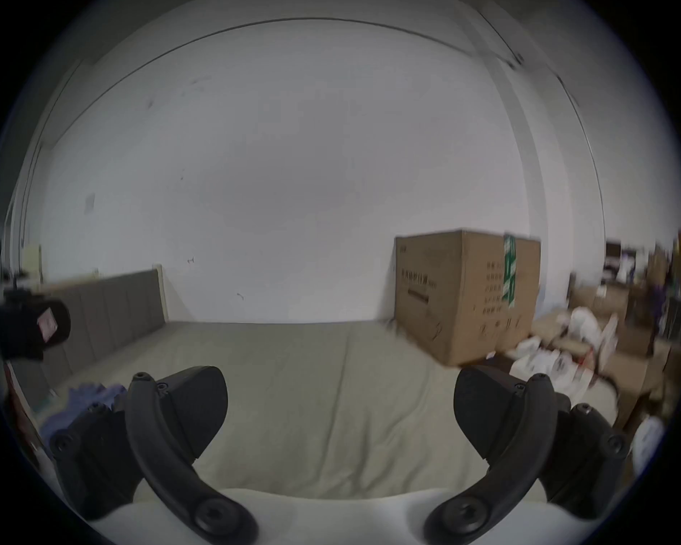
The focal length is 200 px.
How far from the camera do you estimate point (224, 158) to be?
3.309ft

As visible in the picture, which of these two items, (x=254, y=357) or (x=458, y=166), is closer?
(x=254, y=357)

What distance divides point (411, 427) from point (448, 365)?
350 mm

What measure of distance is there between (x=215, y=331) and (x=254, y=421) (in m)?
0.73

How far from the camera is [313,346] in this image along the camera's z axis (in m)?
0.87

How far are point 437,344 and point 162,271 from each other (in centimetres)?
160.0

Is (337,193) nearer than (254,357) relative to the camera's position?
No

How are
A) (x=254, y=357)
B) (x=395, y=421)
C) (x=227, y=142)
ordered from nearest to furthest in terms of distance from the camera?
(x=395, y=421), (x=254, y=357), (x=227, y=142)

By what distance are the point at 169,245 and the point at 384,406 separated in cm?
143.3

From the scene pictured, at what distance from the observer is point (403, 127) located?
1092 mm

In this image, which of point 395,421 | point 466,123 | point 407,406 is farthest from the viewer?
point 466,123

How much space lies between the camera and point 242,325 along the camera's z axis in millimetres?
1087

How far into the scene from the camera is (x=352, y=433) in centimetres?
38.3

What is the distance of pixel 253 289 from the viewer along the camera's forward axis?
3.672 ft

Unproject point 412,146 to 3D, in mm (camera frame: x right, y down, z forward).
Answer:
(467, -814, 1119)

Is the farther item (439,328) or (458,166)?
(458,166)

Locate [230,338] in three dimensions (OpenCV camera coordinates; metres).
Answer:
(-0.548, 0.330, 0.890)

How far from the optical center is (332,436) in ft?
1.23

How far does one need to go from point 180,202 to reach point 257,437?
1336 mm

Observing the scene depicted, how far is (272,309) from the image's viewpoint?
1.14 metres

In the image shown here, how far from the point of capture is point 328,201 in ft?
3.68

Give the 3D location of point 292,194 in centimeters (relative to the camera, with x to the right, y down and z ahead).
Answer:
(-27.4, -44.5, 109.1)

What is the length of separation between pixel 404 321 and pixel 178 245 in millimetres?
1427
